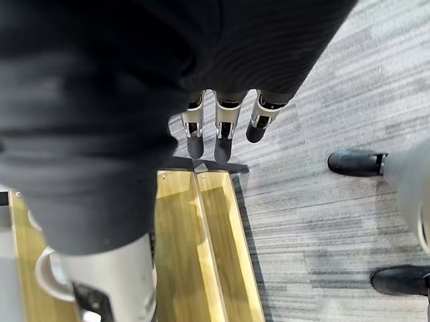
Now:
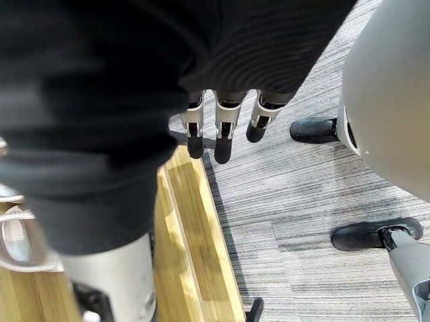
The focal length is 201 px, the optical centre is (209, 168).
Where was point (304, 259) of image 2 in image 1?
[338, 298]
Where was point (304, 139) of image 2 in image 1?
[343, 171]
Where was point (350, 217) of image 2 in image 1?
[393, 257]
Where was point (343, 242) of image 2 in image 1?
[385, 285]
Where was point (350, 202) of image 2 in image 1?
[394, 242]
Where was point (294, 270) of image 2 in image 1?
[327, 308]
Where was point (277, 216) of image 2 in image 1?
[310, 248]
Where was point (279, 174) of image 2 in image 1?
[314, 204]
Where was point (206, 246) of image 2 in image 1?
[234, 274]
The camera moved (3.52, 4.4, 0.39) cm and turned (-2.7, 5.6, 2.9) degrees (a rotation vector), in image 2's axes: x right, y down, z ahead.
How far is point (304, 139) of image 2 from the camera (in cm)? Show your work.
In image 1: (343, 171)
Lens distortion: small
With the camera's turn undone = (343, 171) rotated by (2.7, -5.6, -2.9) degrees = (316, 156)
Disparity in y = 156 − 139 = 17 px
Pixels from centre = 156 − 168 = -12 px
Depth = (focal length × move down − pixels from centre × move ahead) ÷ disparity = (201 × 4.4 − (-12) × 0.39) ÷ 17 = (884.4 − (-4.68)) ÷ 17 = 889.08 ÷ 17 = 52.3 cm
